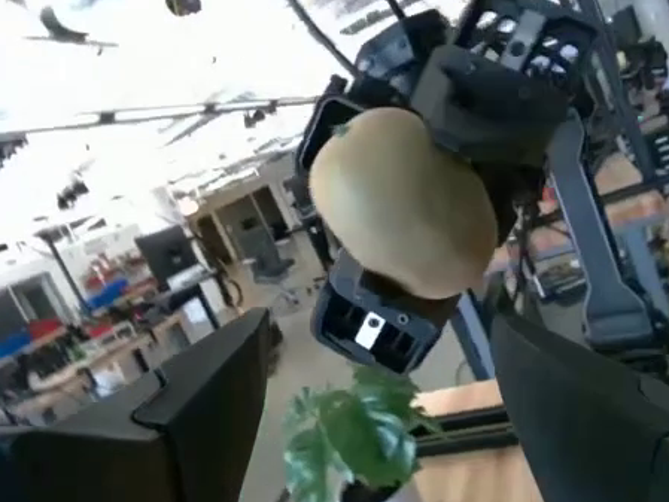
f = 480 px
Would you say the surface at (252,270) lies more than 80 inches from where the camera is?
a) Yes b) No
a
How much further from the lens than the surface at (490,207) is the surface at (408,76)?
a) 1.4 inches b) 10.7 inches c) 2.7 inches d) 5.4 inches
d
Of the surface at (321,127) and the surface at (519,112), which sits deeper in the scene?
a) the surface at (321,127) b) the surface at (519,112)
a
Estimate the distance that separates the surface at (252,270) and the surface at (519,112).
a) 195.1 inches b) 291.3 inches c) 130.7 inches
a
